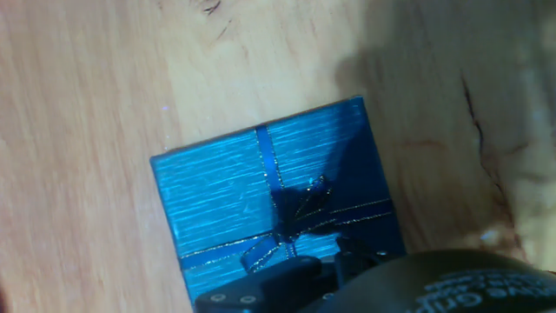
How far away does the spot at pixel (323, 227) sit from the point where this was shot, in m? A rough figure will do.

Looks like 0.26 m.

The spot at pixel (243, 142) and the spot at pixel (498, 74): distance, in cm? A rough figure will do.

20 cm or so.

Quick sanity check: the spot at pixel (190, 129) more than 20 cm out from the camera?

yes

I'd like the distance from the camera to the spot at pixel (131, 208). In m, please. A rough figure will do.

The camera is 0.30 m from the spot at pixel (131, 208).

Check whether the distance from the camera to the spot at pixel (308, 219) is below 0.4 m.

yes

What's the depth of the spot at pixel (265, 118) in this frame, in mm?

The depth is 299 mm.

